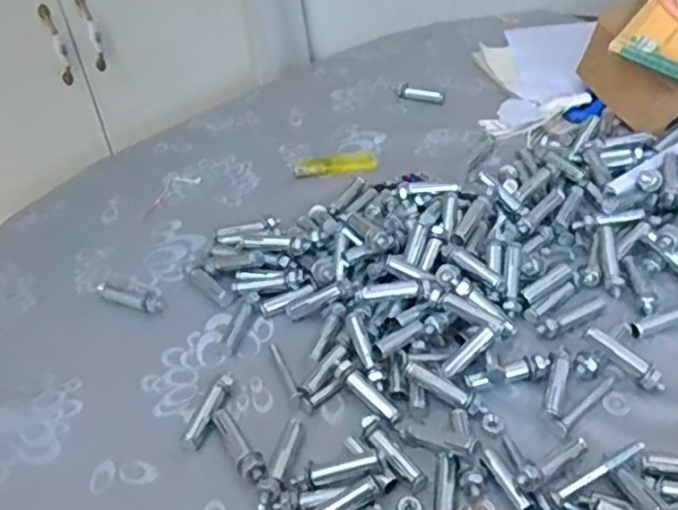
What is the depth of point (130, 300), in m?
0.504
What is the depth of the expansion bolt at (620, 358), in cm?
42.1
